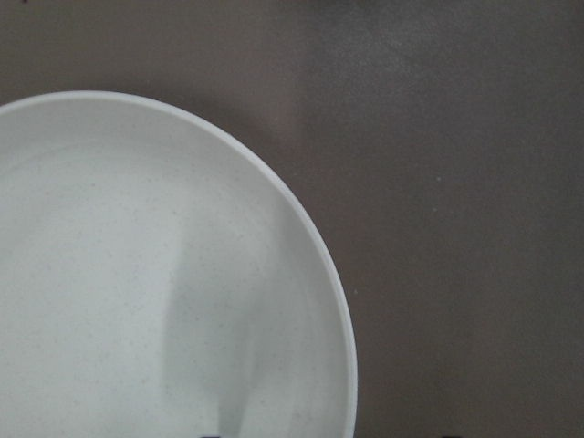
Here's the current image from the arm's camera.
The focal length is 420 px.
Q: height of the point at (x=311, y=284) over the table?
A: approx. 1.7 cm
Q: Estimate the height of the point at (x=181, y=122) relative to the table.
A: approx. 2.4 cm
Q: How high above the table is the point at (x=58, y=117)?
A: approx. 2.4 cm
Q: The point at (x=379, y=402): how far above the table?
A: approx. 0.0 cm
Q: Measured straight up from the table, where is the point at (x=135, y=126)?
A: approx. 2.0 cm
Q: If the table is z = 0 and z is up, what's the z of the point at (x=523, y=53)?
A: approx. 0.0 cm
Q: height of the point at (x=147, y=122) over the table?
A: approx. 2.2 cm
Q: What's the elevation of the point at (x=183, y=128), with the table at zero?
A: approx. 2.2 cm
